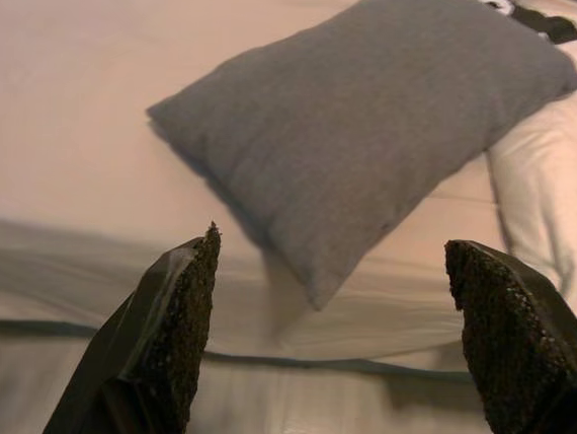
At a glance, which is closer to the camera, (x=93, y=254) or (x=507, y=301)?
(x=507, y=301)

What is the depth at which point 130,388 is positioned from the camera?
2.64 inches

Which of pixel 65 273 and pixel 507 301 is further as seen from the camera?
pixel 65 273

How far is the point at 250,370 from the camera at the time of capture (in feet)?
2.488

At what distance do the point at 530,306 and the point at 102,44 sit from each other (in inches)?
23.39

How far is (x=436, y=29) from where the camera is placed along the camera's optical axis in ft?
1.410

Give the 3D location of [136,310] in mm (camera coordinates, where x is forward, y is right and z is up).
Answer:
(77, -28, -17)

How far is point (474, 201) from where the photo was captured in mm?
438

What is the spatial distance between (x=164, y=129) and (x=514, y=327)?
16.65 inches

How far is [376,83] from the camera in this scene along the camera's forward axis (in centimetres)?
38.2

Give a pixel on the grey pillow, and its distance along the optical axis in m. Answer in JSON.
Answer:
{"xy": [366, 116], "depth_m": 0.361}

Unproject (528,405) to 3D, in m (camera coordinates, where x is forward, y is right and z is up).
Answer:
(0.073, 0.043, -0.033)

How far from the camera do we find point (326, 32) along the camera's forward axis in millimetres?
434

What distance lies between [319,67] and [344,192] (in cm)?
14.2

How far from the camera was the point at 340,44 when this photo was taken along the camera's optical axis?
41.9 cm

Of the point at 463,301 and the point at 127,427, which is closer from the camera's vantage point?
the point at 127,427

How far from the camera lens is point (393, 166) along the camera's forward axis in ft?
1.099

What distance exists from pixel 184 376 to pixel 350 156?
28.4 cm
